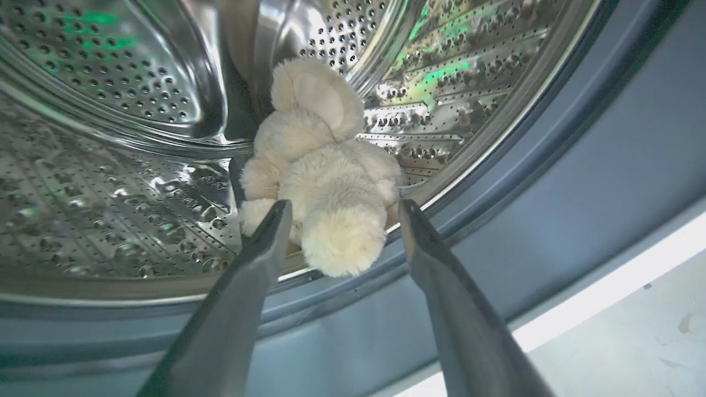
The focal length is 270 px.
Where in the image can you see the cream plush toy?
(325, 182)

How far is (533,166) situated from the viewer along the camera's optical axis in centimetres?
16.5

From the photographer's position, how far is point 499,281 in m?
0.16

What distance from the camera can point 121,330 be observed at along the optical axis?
0.415 feet

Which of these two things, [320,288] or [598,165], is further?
[320,288]

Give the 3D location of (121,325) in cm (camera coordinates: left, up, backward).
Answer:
(11.2, -6.6, -12.8)

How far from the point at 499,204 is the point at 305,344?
150 mm

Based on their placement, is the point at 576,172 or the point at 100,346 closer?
the point at 100,346

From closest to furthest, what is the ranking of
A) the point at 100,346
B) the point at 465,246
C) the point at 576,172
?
the point at 100,346 → the point at 576,172 → the point at 465,246

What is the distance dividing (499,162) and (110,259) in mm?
251

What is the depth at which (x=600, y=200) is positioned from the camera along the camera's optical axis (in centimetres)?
13.3

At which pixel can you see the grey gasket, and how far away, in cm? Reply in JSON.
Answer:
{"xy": [579, 182], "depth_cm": 14.1}

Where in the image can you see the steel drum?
[111,182]

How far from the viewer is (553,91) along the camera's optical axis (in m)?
0.17

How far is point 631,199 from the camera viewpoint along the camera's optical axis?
0.12 metres

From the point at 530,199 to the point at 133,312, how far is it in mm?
230

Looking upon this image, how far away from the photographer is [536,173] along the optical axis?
0.16 meters

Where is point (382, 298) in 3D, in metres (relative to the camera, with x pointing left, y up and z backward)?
(-0.022, -0.071, -0.181)

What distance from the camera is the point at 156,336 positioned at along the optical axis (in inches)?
5.27

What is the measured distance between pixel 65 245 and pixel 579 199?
0.28 m
